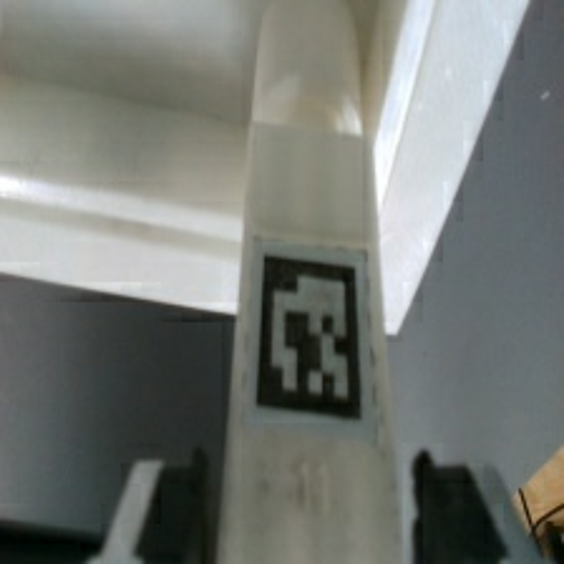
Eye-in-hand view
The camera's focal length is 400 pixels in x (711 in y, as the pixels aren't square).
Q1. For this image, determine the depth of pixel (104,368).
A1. Roughly 9.5 inches.

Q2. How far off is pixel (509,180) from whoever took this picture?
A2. Roughly 6.3 inches.

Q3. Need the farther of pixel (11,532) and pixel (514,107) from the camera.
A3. Pixel (11,532).

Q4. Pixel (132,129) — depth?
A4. Roughly 5.6 inches.

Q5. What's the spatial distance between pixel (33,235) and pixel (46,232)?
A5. Roughly 0.2 inches.

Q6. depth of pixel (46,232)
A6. Roughly 5.5 inches.

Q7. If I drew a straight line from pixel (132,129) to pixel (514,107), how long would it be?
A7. Roughly 5.4 inches.

